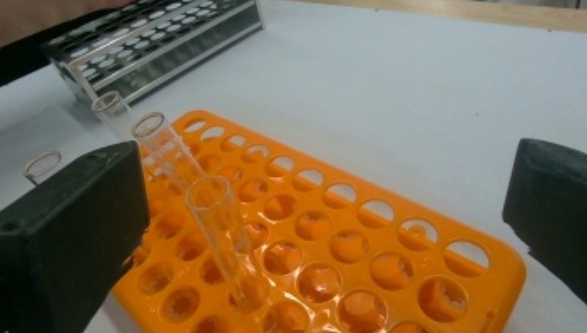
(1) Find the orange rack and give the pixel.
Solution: (x=413, y=290)
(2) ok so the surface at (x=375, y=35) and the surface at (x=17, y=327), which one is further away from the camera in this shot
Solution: the surface at (x=375, y=35)
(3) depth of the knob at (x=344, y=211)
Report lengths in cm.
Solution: There isn't a knob in this view.
